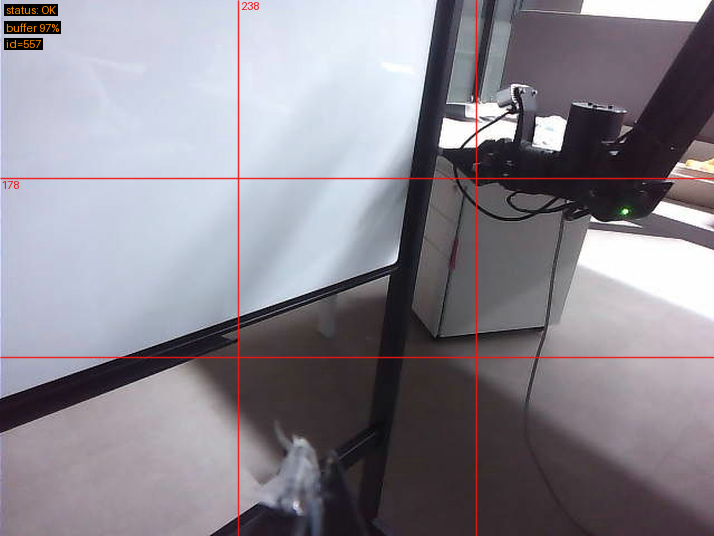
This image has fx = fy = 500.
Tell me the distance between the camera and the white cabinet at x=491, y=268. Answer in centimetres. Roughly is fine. 170
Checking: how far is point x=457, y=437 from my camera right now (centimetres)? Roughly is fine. 140
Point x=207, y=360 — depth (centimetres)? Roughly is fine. 168
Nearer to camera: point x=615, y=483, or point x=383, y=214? point x=383, y=214
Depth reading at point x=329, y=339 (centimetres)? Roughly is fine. 187
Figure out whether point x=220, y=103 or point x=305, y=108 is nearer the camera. point x=220, y=103
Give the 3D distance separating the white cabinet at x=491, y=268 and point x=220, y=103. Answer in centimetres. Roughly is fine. 136
